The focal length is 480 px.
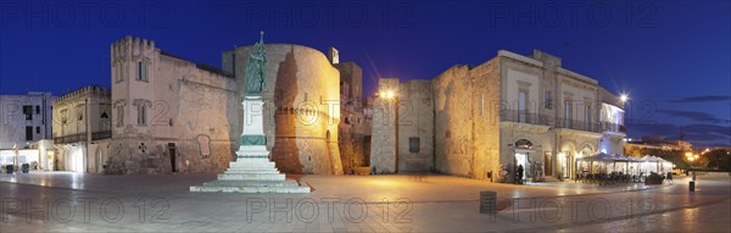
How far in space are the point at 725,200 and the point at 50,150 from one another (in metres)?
48.3

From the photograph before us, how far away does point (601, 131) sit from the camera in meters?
33.8

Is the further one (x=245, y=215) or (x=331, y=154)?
(x=331, y=154)

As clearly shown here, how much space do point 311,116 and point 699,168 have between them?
132 feet

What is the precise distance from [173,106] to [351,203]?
23.8 meters

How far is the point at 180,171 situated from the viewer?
111 ft

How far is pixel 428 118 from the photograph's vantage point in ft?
117

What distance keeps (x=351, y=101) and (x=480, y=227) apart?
46.7 metres

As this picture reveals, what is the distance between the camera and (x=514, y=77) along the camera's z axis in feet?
89.2

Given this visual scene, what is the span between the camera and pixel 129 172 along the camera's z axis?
3083 centimetres

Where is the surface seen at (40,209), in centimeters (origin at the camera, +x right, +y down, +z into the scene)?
(-855, 244, 1262)

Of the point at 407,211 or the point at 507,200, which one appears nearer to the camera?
the point at 407,211

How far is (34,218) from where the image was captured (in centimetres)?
1084

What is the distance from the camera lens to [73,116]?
132 ft

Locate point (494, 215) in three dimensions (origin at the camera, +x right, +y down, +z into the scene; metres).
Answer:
(3.24, 2.48, 12.07)

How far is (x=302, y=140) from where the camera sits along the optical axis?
38719mm

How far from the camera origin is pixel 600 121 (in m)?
34.1

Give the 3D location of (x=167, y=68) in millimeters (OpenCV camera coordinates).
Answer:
(-13887, -3333, 33625)

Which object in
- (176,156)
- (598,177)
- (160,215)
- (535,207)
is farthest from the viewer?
(176,156)

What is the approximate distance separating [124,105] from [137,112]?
93cm

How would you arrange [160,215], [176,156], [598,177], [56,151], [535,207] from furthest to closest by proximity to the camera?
[56,151]
[176,156]
[598,177]
[535,207]
[160,215]

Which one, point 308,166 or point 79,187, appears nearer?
point 79,187

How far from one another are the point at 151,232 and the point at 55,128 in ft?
141
